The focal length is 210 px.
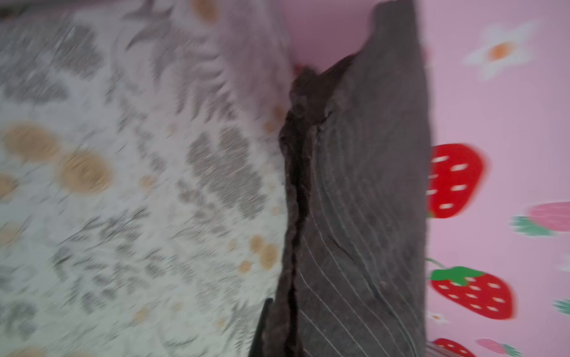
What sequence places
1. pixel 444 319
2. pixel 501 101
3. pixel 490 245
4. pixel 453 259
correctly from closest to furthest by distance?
pixel 501 101, pixel 490 245, pixel 453 259, pixel 444 319

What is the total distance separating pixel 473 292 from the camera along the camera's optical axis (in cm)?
52.8

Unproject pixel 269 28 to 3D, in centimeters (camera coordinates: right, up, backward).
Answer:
(-2.6, 22.3, -34.7)

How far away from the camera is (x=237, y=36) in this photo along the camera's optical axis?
0.32 m

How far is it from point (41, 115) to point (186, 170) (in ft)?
0.43

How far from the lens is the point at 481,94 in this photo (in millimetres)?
278

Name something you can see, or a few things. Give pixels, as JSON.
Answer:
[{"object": "pinstriped shirt", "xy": [360, 218]}]

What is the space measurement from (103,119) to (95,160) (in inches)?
1.52

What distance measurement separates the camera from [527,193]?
1.078ft

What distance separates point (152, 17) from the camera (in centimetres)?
23.8

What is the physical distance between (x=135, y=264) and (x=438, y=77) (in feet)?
1.40

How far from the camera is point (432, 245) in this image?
507mm

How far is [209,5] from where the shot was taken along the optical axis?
28.8 centimetres

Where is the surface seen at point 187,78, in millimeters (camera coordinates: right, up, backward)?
(-124, 117, -268)

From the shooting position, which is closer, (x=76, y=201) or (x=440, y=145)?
(x=76, y=201)

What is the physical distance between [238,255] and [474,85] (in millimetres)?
383

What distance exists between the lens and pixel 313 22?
12.34 inches

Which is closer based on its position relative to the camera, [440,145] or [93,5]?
[93,5]
